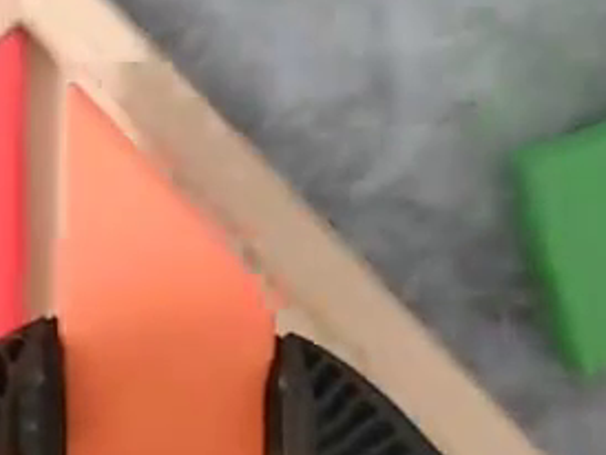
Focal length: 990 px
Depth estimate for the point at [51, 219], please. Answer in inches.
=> approx. 5.5 inches
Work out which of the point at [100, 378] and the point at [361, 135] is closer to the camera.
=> the point at [100, 378]
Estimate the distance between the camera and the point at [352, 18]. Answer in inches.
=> approx. 5.8 inches
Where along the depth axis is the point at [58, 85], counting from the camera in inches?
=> approx. 5.4 inches
